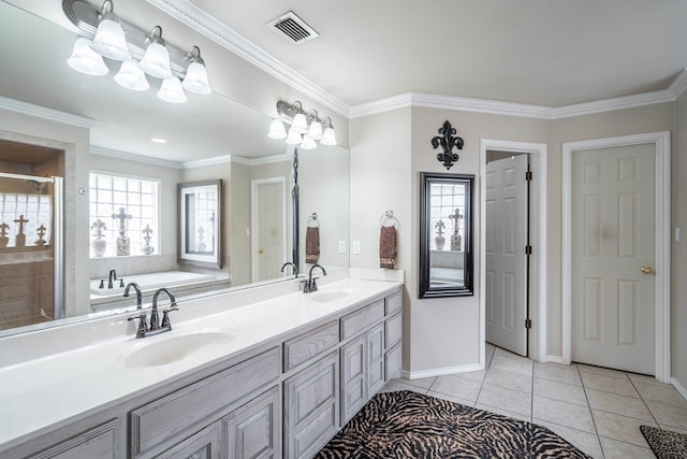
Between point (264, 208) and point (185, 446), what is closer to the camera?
point (185, 446)

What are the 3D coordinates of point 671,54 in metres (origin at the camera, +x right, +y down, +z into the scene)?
(2.18, -1.16, 2.15)

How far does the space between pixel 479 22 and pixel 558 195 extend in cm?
200

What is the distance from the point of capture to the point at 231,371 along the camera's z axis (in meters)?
1.26

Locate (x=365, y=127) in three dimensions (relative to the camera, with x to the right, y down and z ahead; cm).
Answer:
(21, -95, 302)

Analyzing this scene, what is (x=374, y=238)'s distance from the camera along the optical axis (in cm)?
295

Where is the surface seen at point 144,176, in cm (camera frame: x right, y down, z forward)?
(-98, -26, 160)

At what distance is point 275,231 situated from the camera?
2352mm

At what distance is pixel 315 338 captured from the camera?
1.74m

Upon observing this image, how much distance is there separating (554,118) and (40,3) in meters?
3.68

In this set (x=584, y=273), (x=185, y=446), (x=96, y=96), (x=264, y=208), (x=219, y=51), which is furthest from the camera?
(x=584, y=273)

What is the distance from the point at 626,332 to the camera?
9.56 feet

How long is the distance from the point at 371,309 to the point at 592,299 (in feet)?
7.37

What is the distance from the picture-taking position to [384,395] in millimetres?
2506

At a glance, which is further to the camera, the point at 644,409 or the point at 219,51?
the point at 644,409

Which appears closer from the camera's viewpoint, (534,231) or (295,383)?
(295,383)

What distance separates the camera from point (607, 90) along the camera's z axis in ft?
8.86

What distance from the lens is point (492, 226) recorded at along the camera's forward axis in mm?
3631

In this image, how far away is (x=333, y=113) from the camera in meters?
2.91

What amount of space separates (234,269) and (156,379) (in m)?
1.03

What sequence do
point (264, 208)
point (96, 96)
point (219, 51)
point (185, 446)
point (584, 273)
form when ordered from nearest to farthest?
point (185, 446) < point (96, 96) < point (219, 51) < point (264, 208) < point (584, 273)

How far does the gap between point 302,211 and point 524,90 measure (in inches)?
82.7

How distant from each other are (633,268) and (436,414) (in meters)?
2.23
